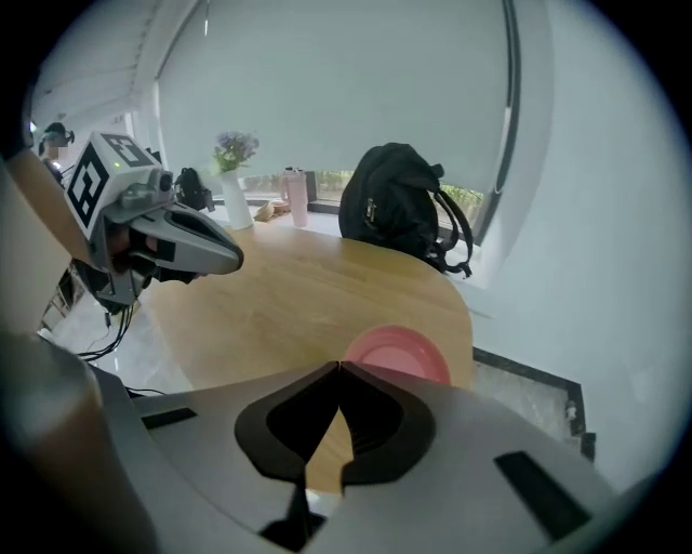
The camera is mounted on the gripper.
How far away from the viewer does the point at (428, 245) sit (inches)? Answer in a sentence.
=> The z-distance from the camera to the point at (428, 245) is 15.4 inches.
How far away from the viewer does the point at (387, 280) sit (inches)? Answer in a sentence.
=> The z-distance from the camera to the point at (387, 280) is 13.0 inches.
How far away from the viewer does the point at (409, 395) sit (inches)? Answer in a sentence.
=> The z-distance from the camera to the point at (409, 395) is 2.5 inches.
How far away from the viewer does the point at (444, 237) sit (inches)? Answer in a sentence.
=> The z-distance from the camera to the point at (444, 237) is 23.4 inches.
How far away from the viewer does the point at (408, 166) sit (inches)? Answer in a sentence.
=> The z-distance from the camera to the point at (408, 166) is 11.7 inches.
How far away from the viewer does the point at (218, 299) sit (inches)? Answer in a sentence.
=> The z-distance from the camera to the point at (218, 299) is 12.0 inches.
